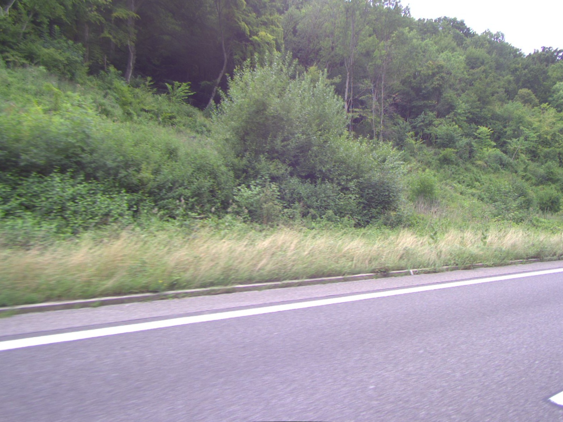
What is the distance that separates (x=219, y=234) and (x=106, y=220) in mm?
2760

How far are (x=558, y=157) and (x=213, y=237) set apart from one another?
85.1 m

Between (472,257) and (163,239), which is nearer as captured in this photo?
(163,239)

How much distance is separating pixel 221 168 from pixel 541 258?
40.1ft

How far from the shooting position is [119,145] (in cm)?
1026

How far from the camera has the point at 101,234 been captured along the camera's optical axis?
8.05 metres

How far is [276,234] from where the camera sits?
10217 mm

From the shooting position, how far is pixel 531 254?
12401mm

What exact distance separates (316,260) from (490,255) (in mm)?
6841

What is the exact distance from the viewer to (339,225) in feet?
42.8

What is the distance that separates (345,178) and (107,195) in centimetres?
1011

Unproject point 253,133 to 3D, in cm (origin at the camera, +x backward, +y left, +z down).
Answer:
(-1472, 116, -313)

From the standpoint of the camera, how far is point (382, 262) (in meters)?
8.84

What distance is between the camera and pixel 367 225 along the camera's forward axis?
43.5ft

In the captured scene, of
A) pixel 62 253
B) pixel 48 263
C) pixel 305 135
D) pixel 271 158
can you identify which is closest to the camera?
pixel 48 263

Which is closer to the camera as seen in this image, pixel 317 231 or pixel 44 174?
pixel 44 174

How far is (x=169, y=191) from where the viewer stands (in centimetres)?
1051

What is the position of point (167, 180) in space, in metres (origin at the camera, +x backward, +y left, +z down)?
(-10.35, 3.37, -0.86)

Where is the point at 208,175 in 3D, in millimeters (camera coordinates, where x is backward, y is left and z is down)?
(-11624, 2429, -1139)

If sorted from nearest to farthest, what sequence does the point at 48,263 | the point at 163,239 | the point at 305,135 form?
the point at 48,263 < the point at 163,239 < the point at 305,135

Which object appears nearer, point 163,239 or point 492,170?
point 163,239

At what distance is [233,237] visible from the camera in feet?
31.4

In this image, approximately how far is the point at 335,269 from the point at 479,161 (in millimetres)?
62075
